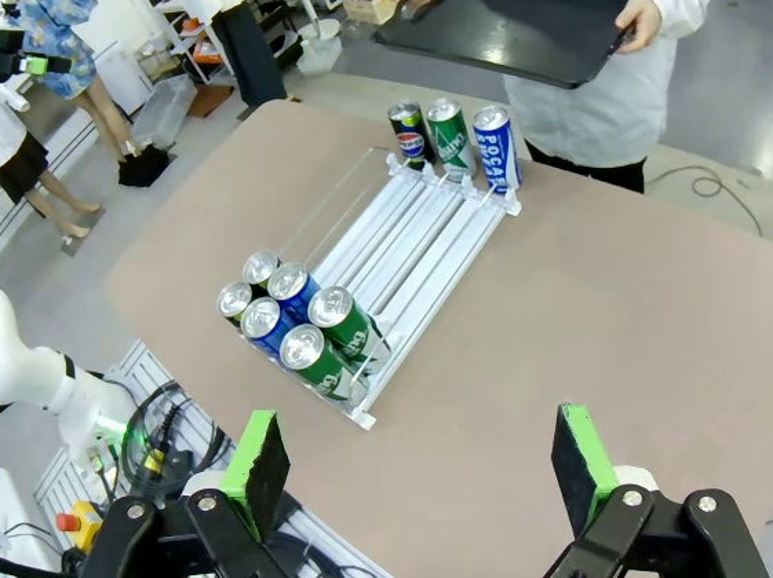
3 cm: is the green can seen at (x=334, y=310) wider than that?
yes
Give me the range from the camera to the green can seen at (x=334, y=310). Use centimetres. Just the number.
52.2
